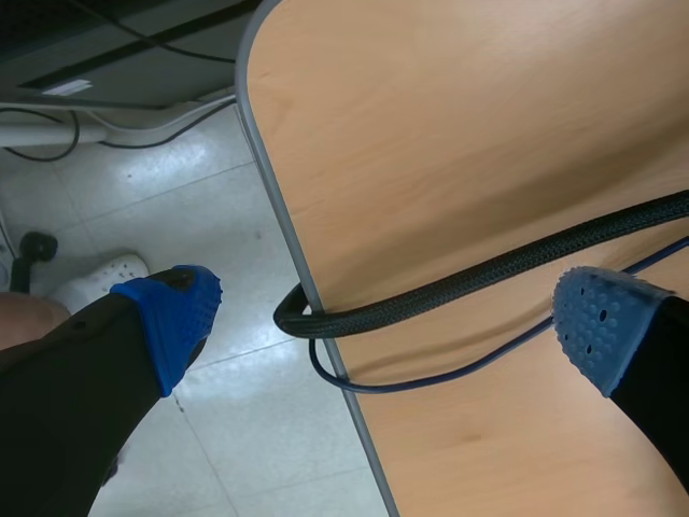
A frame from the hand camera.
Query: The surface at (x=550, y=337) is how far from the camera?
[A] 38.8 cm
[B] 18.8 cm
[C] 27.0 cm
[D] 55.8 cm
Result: C
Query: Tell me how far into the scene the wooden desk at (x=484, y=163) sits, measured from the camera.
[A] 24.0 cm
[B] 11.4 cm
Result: A
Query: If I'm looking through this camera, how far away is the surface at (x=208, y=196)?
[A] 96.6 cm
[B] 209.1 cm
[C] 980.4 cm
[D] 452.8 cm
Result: A
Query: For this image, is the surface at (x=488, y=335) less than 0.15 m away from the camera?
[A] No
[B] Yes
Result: A
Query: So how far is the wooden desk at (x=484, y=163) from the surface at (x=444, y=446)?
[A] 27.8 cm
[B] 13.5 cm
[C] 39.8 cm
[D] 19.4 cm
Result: D
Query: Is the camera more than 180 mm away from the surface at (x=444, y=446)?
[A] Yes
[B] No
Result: A
